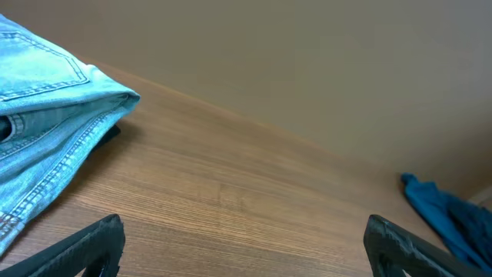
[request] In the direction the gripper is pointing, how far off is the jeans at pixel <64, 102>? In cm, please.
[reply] 18.2 cm along the approach axis.
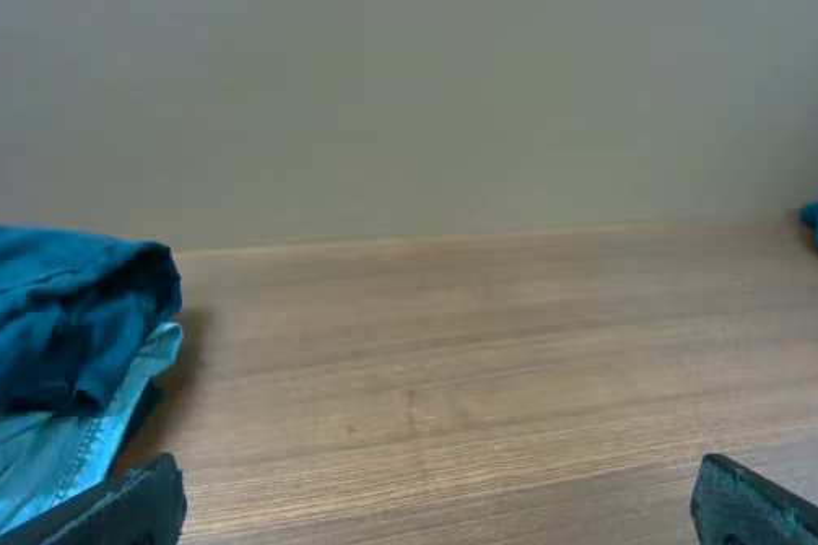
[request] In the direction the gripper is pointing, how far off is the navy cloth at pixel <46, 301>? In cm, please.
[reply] 19.6 cm along the approach axis.
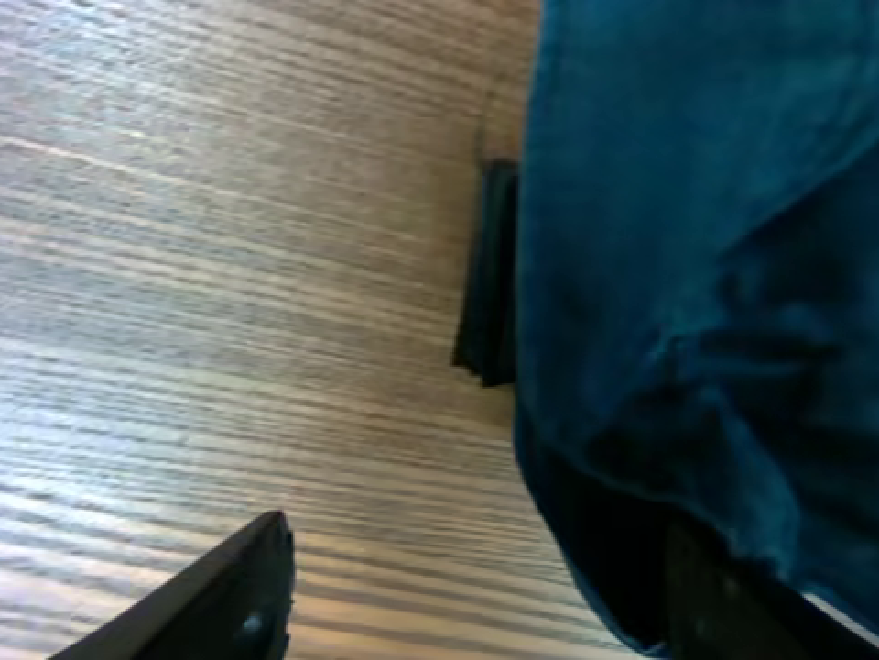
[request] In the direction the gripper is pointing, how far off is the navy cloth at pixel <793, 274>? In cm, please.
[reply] 3.8 cm along the approach axis.
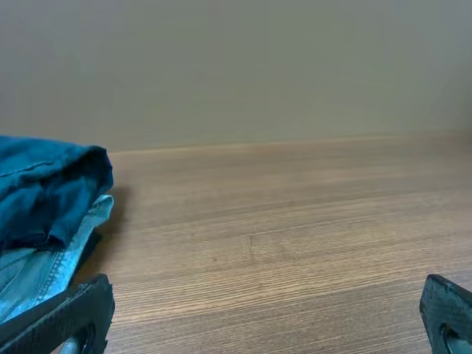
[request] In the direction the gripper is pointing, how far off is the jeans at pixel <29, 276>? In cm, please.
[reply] 13.9 cm along the approach axis.
